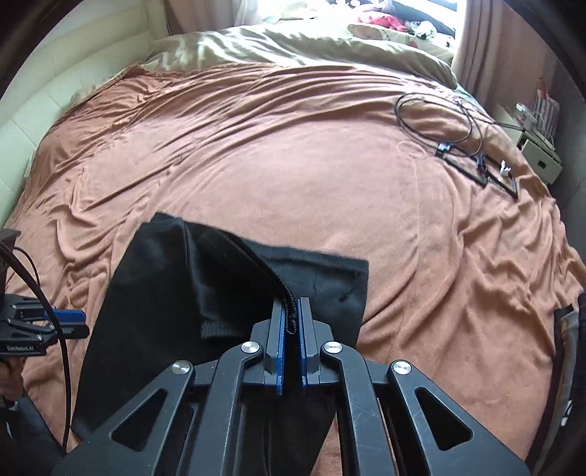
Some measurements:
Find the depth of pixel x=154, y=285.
18.2 cm
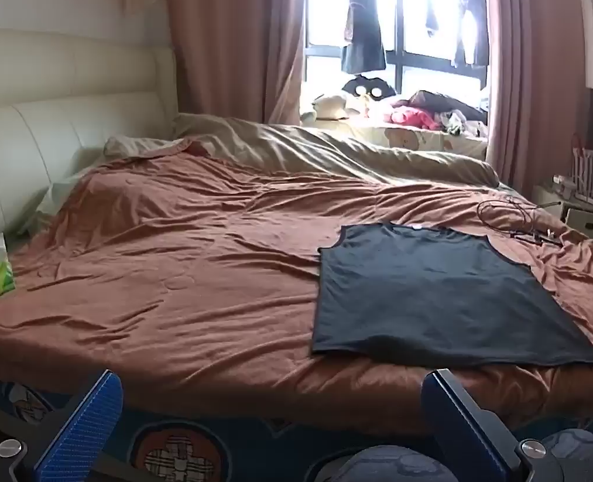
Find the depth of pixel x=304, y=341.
47.9 cm
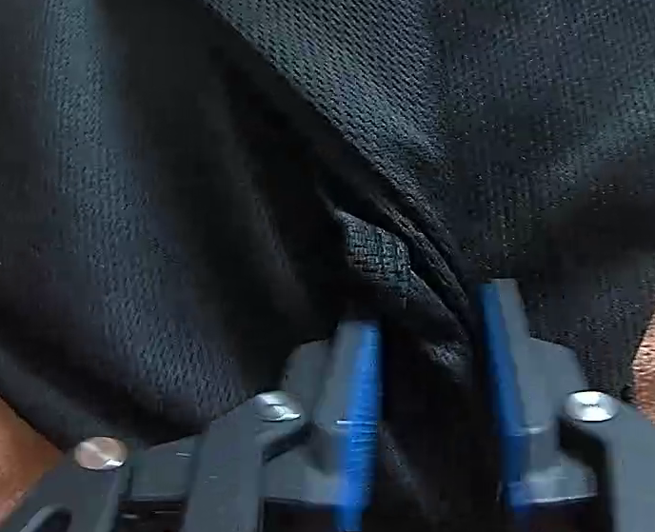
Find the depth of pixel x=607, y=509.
6.3 cm
